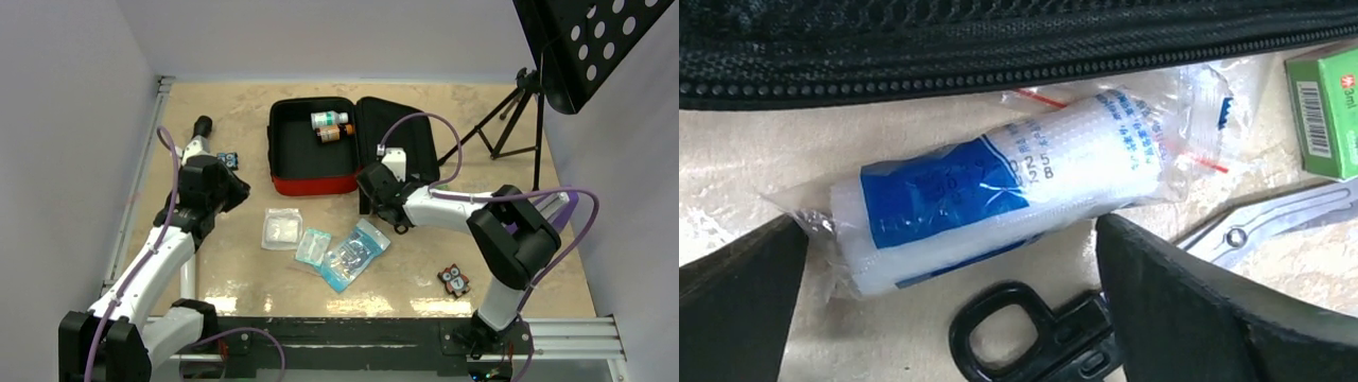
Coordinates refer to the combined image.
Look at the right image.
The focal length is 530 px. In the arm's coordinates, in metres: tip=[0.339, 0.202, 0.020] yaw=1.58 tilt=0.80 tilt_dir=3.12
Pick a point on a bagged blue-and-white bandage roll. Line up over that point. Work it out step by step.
Bagged blue-and-white bandage roll: at (1004, 188)
Going straight down, the gripper lands at: (949, 226)
Offset right in the image ≈ 0.012 m
Offset up in the image ≈ 0.015 m
Image right, in the arm's axes = (cos(yaw), sin(yaw)) = (cos(1.58), sin(1.58)) = (-0.009, 1.000)
Image up, in the arm's axes = (-sin(yaw), cos(yaw)) = (-1.000, -0.009)
Move = offset right × image right + offset up × image up = 0.012 × (-0.009, 1.000) + 0.015 × (-1.000, -0.009) = (-0.015, 0.012) m
Goal = tip + move = (0.339, 0.202) + (-0.015, 0.012) = (0.324, 0.214) m
Length of the move = √((-0.015)² + 0.012²) = 0.019 m
Lined up already (within 0.02 m)? 0.019 < 0.02, so yes
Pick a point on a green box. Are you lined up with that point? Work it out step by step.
Green box: at (1331, 109)
Going straight down, the gripper lands at: (949, 226)
Offset right in the image ≈ 0.106 m
Offset up in the image ≈ 0.034 m
Image right, in the arm's axes = (cos(yaw), sin(yaw)) = (cos(1.58), sin(1.58)) = (-0.009, 1.000)
Image up, in the arm's axes = (-sin(yaw), cos(yaw)) = (-1.000, -0.009)
Move = offset right × image right + offset up × image up = 0.106 × (-0.009, 1.000) + 0.034 × (-1.000, -0.009) = (-0.035, 0.106) m
Goal = tip + move = (0.339, 0.202) + (-0.035, 0.106) = (0.304, 0.308) m
Length of the move = √((-0.035)² + 0.106²) = 0.112 m
Lined up (within 0.02 m)? 0.112 ≥ 0.02, so no
